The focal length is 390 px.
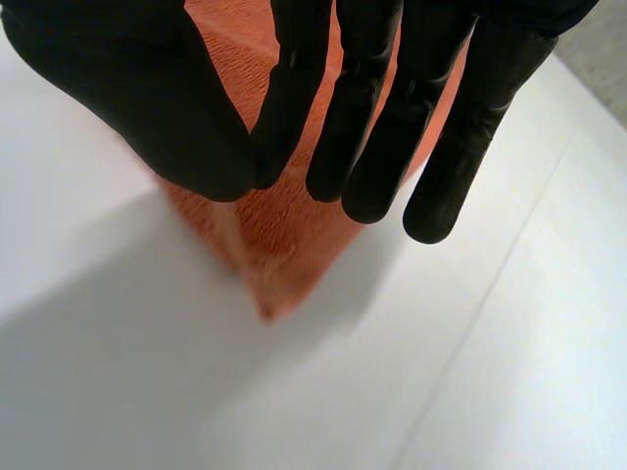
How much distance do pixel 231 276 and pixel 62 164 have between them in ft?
0.27

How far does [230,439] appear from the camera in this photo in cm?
14.2

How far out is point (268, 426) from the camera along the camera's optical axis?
0.488 ft

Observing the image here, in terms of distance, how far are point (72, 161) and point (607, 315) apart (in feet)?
1.12

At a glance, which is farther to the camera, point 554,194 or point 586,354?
point 554,194

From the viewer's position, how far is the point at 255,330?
16.0cm

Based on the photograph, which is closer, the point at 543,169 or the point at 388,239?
the point at 388,239

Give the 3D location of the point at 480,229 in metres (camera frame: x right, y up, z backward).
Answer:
(0.109, 0.001, -0.247)

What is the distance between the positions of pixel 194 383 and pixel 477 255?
0.579 ft

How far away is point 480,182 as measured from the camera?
0.893 feet

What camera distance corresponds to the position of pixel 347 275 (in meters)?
0.19

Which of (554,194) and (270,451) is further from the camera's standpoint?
(554,194)

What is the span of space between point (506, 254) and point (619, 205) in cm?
22.7

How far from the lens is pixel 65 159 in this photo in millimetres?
156

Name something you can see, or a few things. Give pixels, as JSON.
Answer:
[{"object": "towel", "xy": [278, 251]}]

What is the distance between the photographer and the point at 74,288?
0.14m

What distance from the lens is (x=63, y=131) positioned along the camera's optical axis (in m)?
0.16

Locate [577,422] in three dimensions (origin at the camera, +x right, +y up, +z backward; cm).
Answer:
(14.9, -10.7, -21.4)
